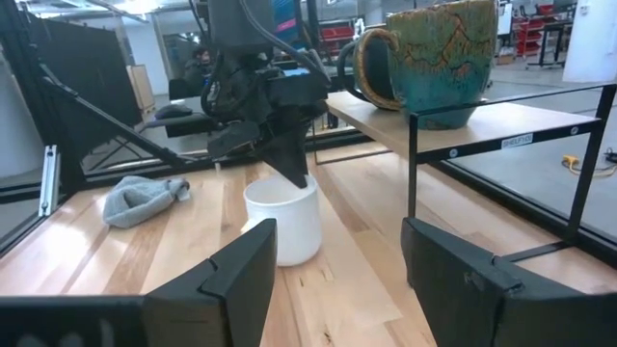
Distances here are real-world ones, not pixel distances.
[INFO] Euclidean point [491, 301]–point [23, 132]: 455.7 cm.
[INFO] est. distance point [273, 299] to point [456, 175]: 39.0 cm.
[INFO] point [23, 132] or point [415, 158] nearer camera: Point [415, 158].
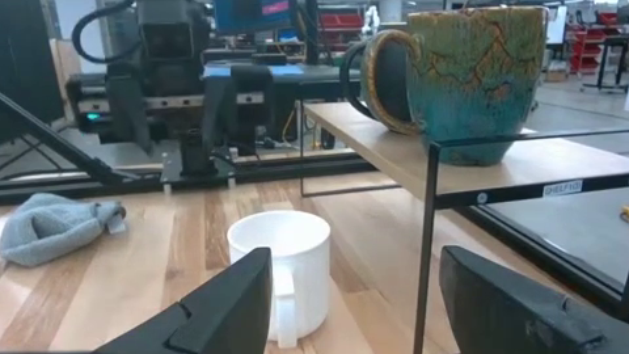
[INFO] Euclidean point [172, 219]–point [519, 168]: 47.1 cm.
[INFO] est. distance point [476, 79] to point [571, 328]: 26.3 cm.
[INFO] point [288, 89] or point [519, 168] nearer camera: Point [519, 168].
